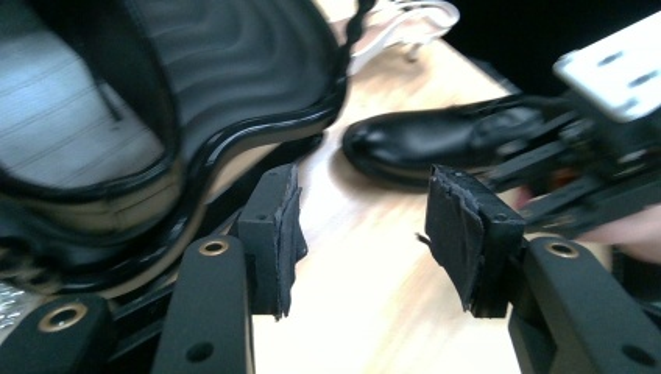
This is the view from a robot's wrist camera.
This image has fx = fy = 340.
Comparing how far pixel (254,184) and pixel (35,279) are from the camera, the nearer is pixel (35,279).
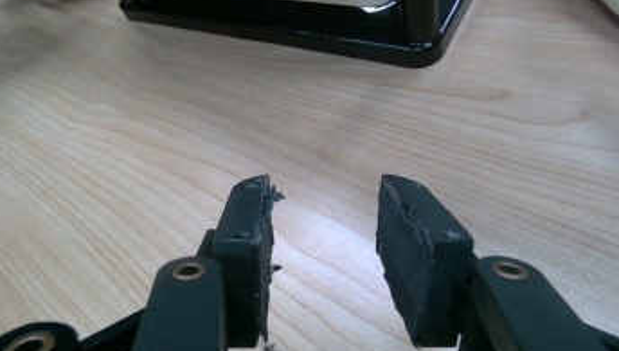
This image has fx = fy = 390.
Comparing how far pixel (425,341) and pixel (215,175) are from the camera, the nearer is pixel (425,341).
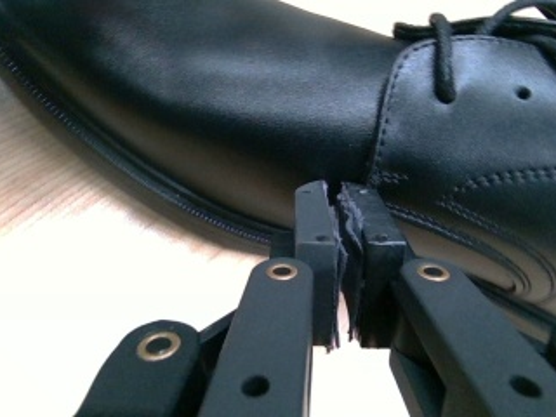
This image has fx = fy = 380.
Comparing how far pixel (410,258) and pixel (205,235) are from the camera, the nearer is pixel (410,258).
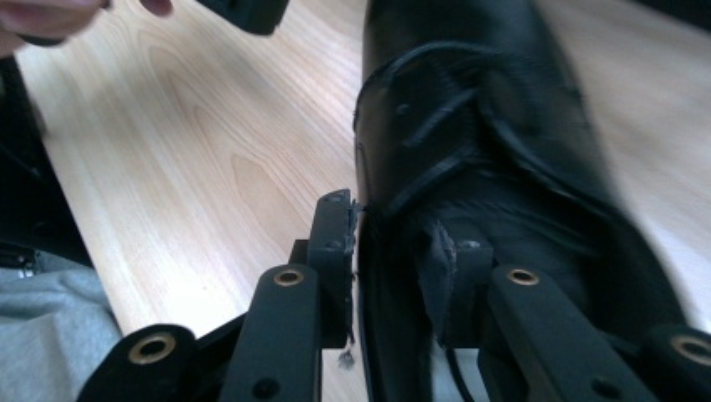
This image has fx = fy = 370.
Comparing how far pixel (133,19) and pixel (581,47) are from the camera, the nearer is pixel (581,47).
